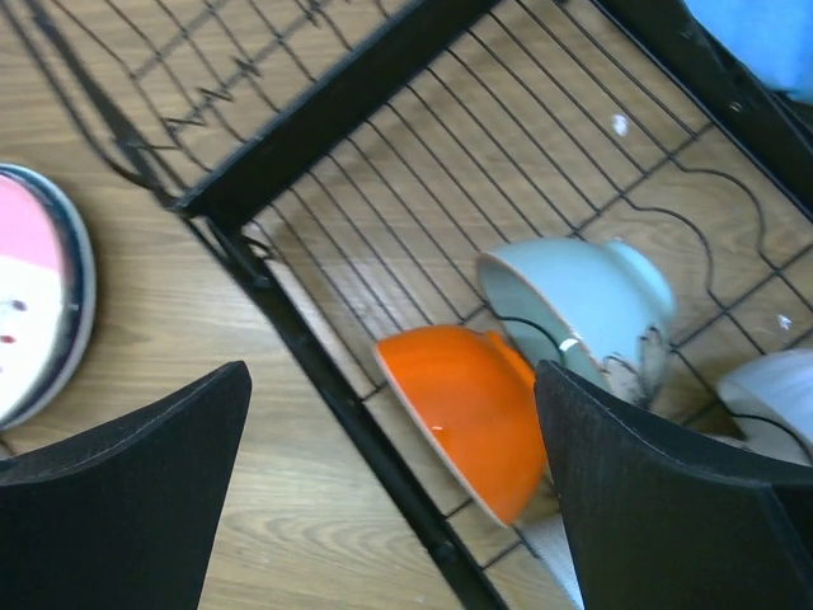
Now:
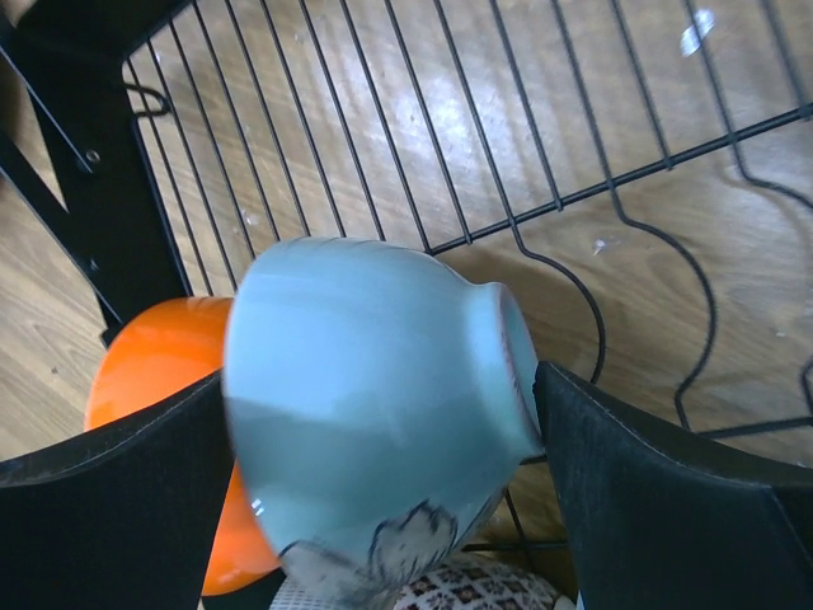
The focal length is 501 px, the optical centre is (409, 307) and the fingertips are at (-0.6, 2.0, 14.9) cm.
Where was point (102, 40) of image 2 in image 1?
[234, 209]
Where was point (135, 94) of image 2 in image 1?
[253, 246]
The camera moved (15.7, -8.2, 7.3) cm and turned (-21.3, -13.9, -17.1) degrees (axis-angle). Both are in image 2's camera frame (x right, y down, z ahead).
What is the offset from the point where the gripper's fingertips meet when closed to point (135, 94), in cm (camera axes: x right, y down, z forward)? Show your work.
In image 1: (253, 246)
Lens distortion: small
With the camera's turn undone = (253, 246) rotated by (21.3, 13.9, 17.1) degrees = (423, 16)
Parallax in x = 423 - 135 = 288 px
Pixels from centre = 423 - 409 = 14 px
Depth = (focal length * move right - pixels from centre * move ahead) / parallax = (501 * 15.7 - 14 * 7.3) / 288 = (7865.7 - 102.2) / 288 = 7763.5 / 288 = 27.0 cm
Right of the camera ~ -15.0 cm
Down from the camera ~ -11.7 cm
Offset = (right, down, depth) - fingertips = (-15.0, -11.7, 27.0) - (-0.6, 2.0, 14.9) = (-14.4, -13.7, 12.1) cm
Between the fingers? no
